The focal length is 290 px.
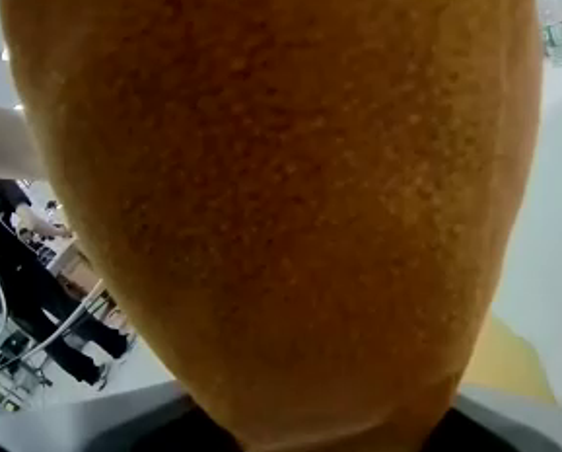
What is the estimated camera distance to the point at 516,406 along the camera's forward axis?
49 millimetres

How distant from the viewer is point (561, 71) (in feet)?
1.476

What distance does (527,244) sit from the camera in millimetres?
323

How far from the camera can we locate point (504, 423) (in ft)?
0.145

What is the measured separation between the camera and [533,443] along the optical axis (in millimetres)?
36

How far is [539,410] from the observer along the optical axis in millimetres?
45
